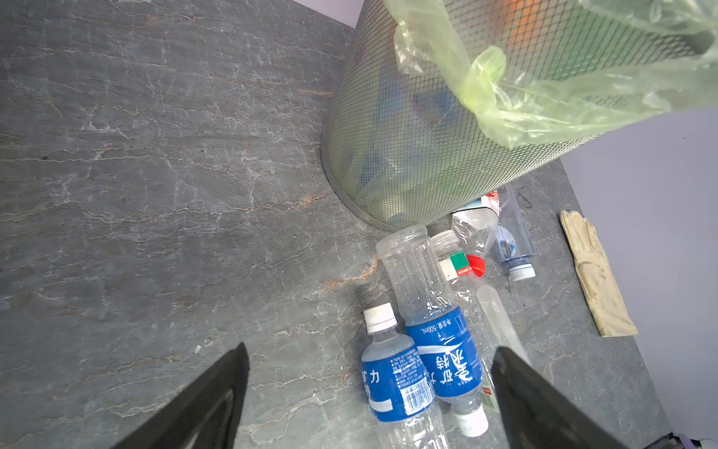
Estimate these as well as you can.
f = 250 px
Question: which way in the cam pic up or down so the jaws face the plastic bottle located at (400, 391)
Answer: down

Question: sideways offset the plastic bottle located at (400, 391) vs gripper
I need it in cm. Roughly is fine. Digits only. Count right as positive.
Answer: 3

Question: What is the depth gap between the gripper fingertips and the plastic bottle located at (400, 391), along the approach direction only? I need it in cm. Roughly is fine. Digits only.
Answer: 7

